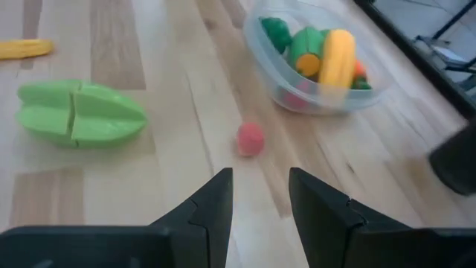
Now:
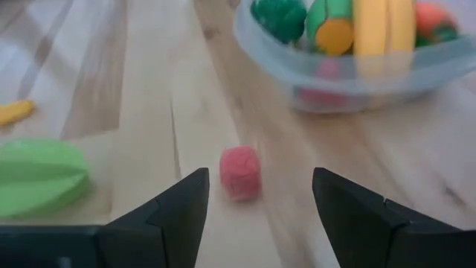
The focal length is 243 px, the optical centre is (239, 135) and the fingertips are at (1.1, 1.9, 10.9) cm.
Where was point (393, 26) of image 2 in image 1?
[343, 71]
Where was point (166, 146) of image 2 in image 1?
[189, 112]
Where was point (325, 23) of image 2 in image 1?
[305, 54]
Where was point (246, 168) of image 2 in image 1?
[259, 136]
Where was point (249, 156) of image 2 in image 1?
[260, 129]
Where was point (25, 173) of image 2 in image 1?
[109, 112]
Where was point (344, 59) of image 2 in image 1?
[312, 80]
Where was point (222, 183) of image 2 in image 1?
[240, 143]
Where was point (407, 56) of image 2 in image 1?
[346, 91]
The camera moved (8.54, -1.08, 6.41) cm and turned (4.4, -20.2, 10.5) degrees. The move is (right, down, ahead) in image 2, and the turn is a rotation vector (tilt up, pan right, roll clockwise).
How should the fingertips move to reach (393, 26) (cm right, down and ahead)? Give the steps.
Same point in image 1: (343, 71)
Lens distortion: small
Without the rotation = (343, 71) rotated by (-4.4, 20.2, -10.5) degrees = (447, 47)
Shift in x = 447 - 393 = 54 px
Pixels from centre = 447 - 239 = 208 px
Depth = (focal length * move right - pixels from centre * move ahead) / shift = (243 * 8.54 - 208 * 6.41) / 54 = (2075.22 - 1333.28) / 54 = 741.94 / 54 = 13.7 cm
Right of the camera = (x - centre x) * depth / focal length = (393 - 239) * 13.7 / 243 = 8.7 cm
Down from the camera = (y - centre y) * depth / focal length = (26 - 135) * 13.7 / 243 = -6.1 cm
From the fingertips = (right, down, depth) - fingertips = (8.7, -6.1, 13.7) - (1.1, 1.9, 10.9) = (7.6, -8.0, 2.8) cm
If I closed now, would that point be between the fingertips? no
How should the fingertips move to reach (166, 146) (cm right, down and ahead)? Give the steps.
Same point in image 1: (189, 112)
Lens distortion: small
Without the rotation = (189, 112) rotated by (-4.4, 20.2, -10.5) degrees = (274, 132)
Shift in x = 274 - 166 = 108 px
Pixels from centre = 274 - 239 = 35 px
Depth = (focal length * move right - pixels from centre * move ahead) / shift = (243 * 8.54 - 35 * 6.41) / 108 = (2075.22 - 224.35) / 108 = 1850.87 / 108 = 17.1 cm
Right of the camera = (x - centre x) * depth / focal length = (166 - 239) * 17.1 / 243 = -5.1 cm
Down from the camera = (y - centre y) * depth / focal length = (146 - 135) * 17.1 / 243 = 0.8 cm
From the fingertips = (right, down, depth) - fingertips = (-5.1, 0.8, 17.1) - (1.1, 1.9, 10.9) = (-6.2, -1.1, 6.2) cm
If I closed now, would that point be between the fingertips? no
